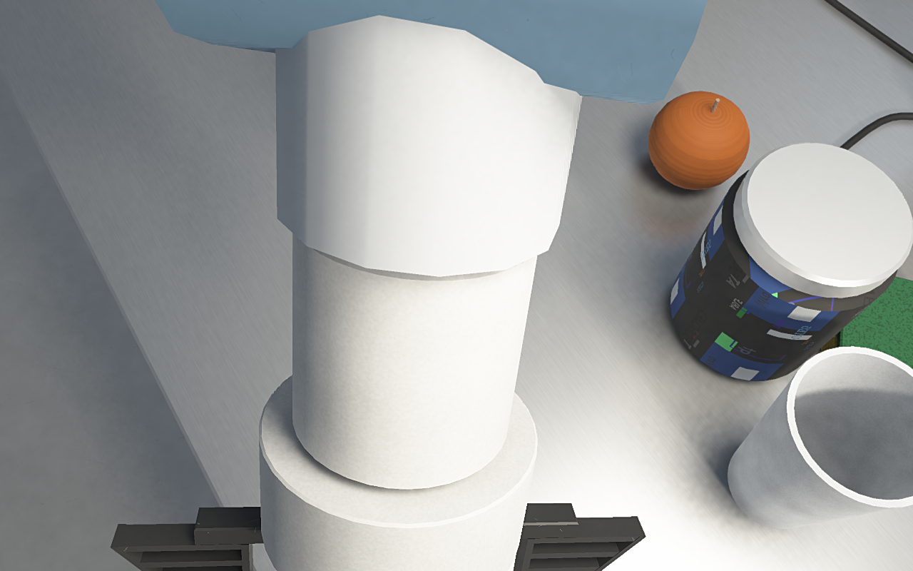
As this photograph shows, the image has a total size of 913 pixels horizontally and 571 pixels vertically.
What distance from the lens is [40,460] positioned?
117.3 cm

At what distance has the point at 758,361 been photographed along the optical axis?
16.52 inches

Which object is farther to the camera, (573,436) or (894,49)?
(894,49)

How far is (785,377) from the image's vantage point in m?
0.45

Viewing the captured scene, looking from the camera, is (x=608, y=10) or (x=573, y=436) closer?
(x=608, y=10)

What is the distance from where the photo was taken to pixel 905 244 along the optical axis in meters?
0.36

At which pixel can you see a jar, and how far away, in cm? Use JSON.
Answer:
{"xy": [789, 260], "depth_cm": 35.1}

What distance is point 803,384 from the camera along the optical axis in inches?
14.34

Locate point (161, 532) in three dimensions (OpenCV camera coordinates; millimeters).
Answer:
(-79, 66, 210)

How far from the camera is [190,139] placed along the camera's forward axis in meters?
0.52

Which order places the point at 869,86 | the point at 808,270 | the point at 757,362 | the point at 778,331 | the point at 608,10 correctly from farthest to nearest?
the point at 869,86
the point at 757,362
the point at 778,331
the point at 808,270
the point at 608,10

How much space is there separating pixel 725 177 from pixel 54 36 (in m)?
0.47

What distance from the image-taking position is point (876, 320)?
0.44 meters

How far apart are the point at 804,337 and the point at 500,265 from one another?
0.29m

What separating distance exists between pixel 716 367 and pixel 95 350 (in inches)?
42.89

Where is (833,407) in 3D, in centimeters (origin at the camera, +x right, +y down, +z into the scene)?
(18.4, 5.9, 38.5)

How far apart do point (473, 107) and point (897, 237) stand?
0.30 metres

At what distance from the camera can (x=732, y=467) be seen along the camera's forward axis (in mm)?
414
